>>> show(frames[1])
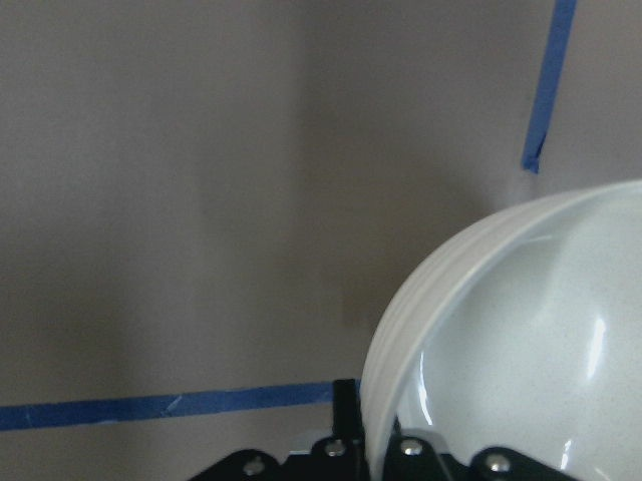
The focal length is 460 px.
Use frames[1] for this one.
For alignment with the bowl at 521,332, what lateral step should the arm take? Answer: Right 7.0cm
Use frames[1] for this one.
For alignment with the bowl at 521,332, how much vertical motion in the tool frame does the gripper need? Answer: Up 1.6cm
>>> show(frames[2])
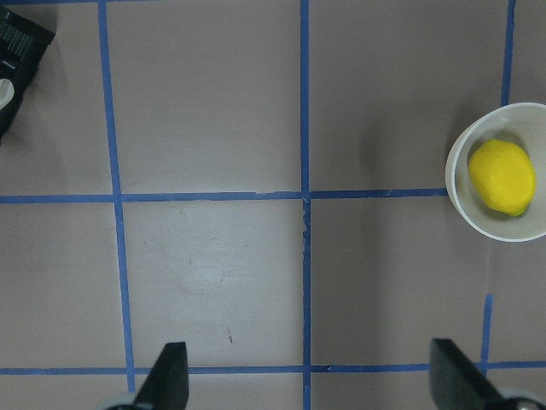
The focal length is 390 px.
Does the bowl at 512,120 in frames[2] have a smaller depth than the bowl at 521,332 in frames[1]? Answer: No
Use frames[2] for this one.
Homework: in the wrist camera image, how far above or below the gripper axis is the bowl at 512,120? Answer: Up 12.5cm
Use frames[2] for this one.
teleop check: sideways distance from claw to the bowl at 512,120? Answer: Right 26.5cm
